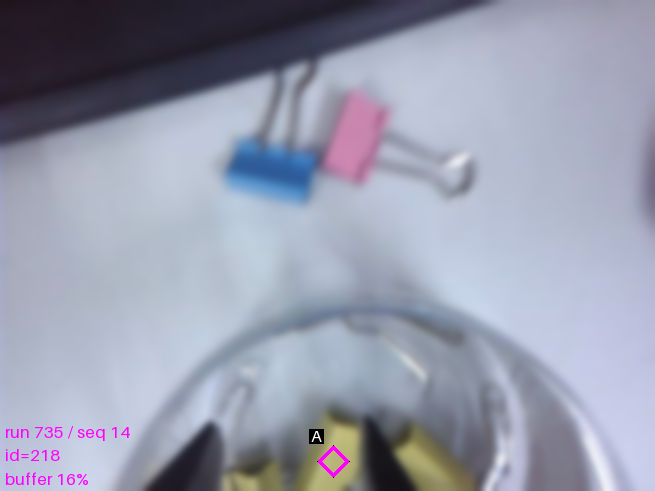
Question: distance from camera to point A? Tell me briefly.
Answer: Depth: 141 mm.

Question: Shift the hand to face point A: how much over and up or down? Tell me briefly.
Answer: You'd go 8 mm right and 45 mm down.

